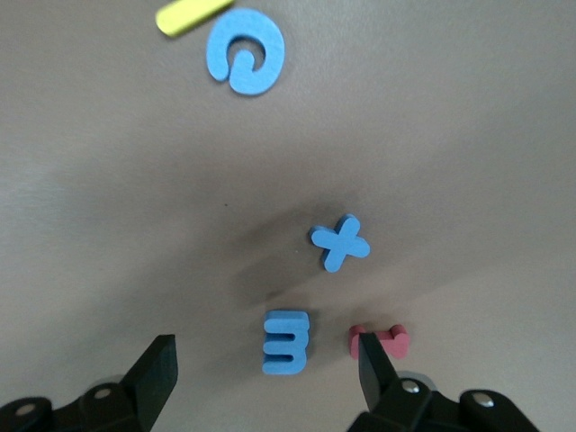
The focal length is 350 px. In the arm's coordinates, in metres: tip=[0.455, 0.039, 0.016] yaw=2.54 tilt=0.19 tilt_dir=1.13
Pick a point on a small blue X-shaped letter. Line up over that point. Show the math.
Small blue X-shaped letter: at (340, 242)
Where the gripper would land: (267, 321)
Offset right in the image: about 0.037 m
Offset up in the image: about 0.043 m
Image right, in the arm's axes = (cos(yaw), sin(yaw)) = (cos(2.54), sin(2.54)) = (-0.824, 0.566)
Image up, in the arm's axes = (-sin(yaw), cos(yaw)) = (-0.566, -0.824)
Move = offset right * image right + offset up * image up = 0.037 * (-0.824, 0.566) + 0.043 * (-0.566, -0.824) = (-0.055, -0.014) m
Goal = tip + move = (0.455, 0.039) + (-0.055, -0.014) = (0.400, 0.025) m
Distance to move = sqrt((-0.055)^2 + (-0.014)^2) = 0.057 m
Already lined up (within 0.02 m)? 0.057 >= 0.02, so no
